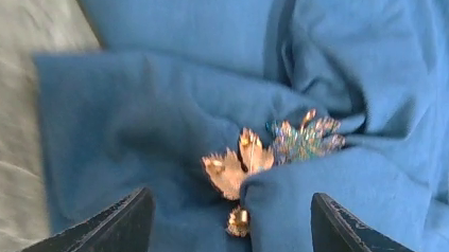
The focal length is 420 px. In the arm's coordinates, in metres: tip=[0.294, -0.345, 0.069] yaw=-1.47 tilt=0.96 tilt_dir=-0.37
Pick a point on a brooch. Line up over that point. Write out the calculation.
Brooch: pixel (248, 159)
Spot straight below the gripper: (205, 192)
Error right in the image ≈ 0.019 m
Error up in the image ≈ 0.013 m
Image right, in the arm's axes = (cos(yaw), sin(yaw)) = (cos(-1.47), sin(-1.47)) = (0.101, -0.995)
Image up, in the arm's axes = (-sin(yaw), cos(yaw)) = (0.995, 0.101)
Move = error right × image right + error up × image up = 0.019 × (0.101, -0.995) + 0.013 × (0.995, 0.101) = (0.015, -0.018) m
Goal = tip + move = (0.294, -0.345) + (0.015, -0.018) = (0.309, -0.363) m
Distance to move = √(0.015² + (-0.018)²) = 0.023 m
Lined up to begin with (within 0.02 m)? 0.023 ≥ 0.02, so no
